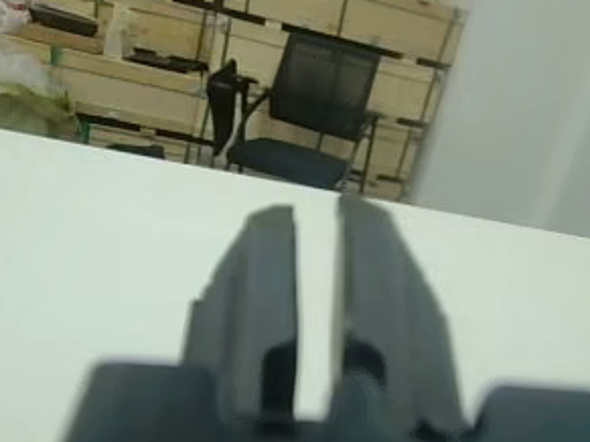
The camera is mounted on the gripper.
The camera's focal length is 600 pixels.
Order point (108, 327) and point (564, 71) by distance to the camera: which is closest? point (108, 327)
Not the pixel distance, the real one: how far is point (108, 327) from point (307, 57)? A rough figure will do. Roughly 2.1 meters in a straight line.
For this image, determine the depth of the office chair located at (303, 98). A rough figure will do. Maybe 2.3 meters.
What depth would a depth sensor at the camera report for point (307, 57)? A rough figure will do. I'd say 2.3 meters.
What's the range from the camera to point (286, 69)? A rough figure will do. I'd estimate 2.3 meters.
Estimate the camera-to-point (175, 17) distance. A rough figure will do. Close to 2.5 meters.
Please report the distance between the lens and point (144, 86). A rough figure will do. Maybe 2.5 meters.
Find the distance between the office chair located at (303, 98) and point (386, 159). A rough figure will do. It comes to 0.5 meters.
